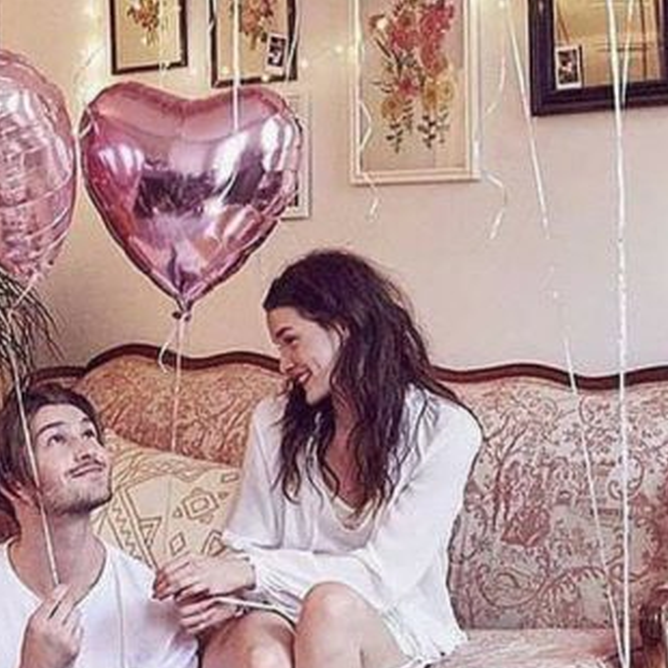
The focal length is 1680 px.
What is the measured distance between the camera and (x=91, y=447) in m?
2.39

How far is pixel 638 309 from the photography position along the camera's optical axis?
3.05m

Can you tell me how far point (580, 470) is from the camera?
2924mm

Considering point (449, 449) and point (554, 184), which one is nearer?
point (449, 449)

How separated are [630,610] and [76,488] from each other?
37.1 inches

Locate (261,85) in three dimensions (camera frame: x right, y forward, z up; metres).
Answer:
(-0.16, 3.61, 0.54)

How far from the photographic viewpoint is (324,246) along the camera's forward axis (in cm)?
354

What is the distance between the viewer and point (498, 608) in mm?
2955

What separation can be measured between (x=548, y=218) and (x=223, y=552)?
963mm

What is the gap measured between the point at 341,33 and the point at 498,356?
0.76 metres

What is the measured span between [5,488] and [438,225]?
1.24 meters

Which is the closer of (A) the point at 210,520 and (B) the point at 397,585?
(B) the point at 397,585

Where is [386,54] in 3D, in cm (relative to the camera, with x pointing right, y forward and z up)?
(11, 339, 57)

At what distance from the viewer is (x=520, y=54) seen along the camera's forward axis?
3.19 metres

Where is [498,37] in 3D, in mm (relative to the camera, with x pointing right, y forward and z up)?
(317, 3231, 570)

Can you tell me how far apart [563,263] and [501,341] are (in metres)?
0.20

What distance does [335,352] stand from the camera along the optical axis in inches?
105

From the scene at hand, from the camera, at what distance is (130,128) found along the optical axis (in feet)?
7.44

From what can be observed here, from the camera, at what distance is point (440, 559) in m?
2.67

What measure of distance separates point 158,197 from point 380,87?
4.06 feet
